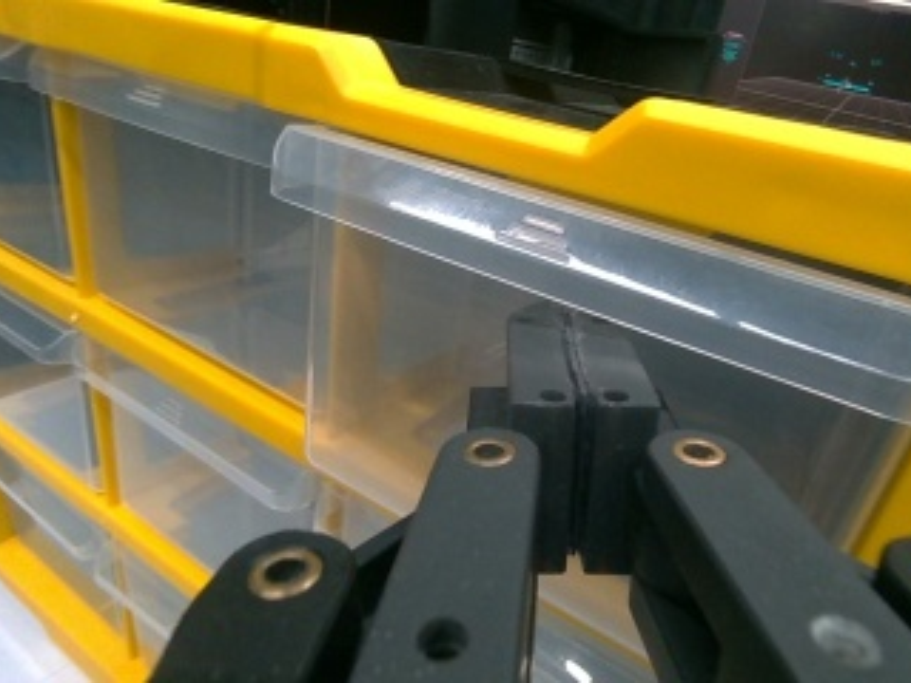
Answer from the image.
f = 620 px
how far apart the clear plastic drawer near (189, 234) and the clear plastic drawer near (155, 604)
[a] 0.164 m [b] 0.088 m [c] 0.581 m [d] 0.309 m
a
